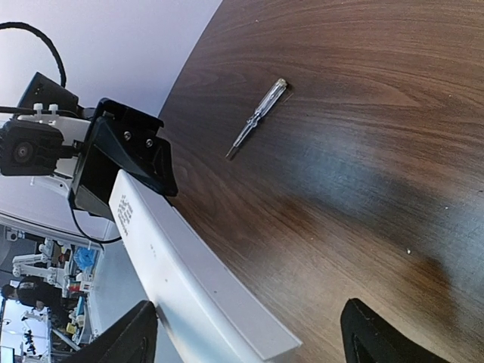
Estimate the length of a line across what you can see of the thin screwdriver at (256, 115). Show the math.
Real size: about 12.6 cm
Edges: (226, 155), (284, 80)
Size in pixels = sqrt((284 - 226)^2 + (155 - 80)^2) = 95 px
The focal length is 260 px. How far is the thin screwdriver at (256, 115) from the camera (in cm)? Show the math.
Distance = focal length * real size / size in pixels = 260 * 12.6 / 95 = 34.5 cm
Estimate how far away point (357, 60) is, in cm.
23.9
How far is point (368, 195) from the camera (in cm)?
19.6
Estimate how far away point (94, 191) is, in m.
0.172
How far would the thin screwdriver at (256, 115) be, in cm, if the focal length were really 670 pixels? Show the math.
Distance = focal length * real size / size in pixels = 670 * 12.6 / 95 = 88.9 cm
